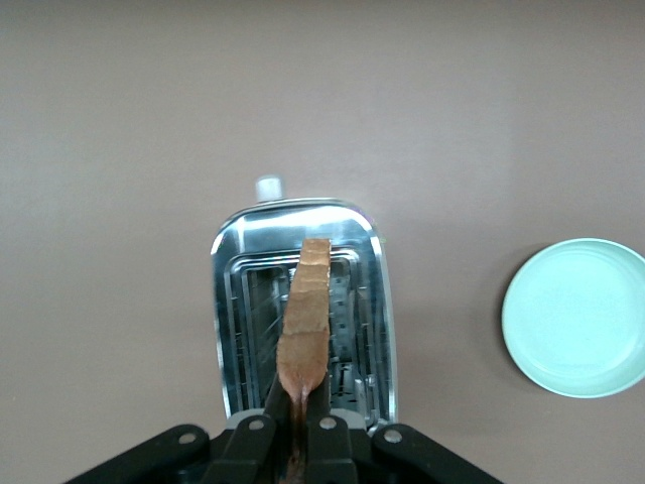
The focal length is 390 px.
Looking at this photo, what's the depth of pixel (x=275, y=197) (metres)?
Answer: ~0.384 m
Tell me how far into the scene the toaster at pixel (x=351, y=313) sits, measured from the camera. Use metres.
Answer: ~0.336 m
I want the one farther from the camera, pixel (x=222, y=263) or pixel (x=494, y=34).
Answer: Pixel (x=494, y=34)
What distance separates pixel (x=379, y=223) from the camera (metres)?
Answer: ~0.509 m
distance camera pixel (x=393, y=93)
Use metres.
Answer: ~0.500 m
